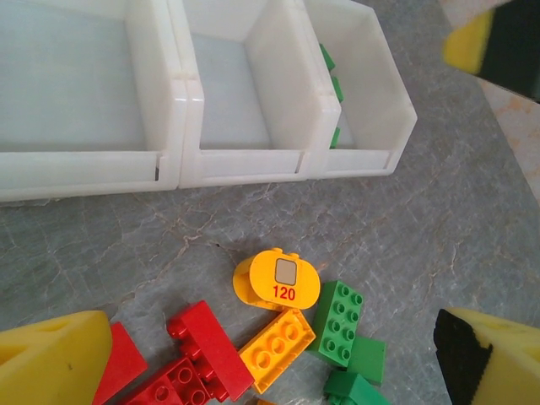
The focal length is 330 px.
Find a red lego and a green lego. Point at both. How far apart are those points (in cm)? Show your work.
Red lego: at (225, 375), depth ≈ 20.9 cm
Green lego: at (336, 320), depth ≈ 27.9 cm
Offset across the image ≈ 8.5 cm
Depth offset = 27.9 - 20.9 = 7.0 cm
Straight-line distance = √(offset across the image² + depth offset²) = √(8.5² + 7.0²) = 11.0 cm
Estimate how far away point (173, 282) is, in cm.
24.2
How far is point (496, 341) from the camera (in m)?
0.069
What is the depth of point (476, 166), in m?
0.530
